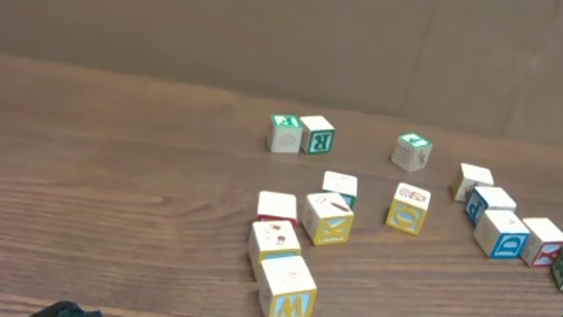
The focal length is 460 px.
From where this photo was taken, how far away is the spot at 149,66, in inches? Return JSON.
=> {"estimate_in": 25.0}
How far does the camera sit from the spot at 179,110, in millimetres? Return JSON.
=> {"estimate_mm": 545}
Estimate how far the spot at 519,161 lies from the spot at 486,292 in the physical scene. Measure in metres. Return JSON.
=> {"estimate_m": 0.274}
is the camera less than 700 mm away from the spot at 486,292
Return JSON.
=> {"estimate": true}
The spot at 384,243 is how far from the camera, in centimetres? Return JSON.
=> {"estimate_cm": 38.4}
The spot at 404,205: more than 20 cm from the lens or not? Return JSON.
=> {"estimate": true}
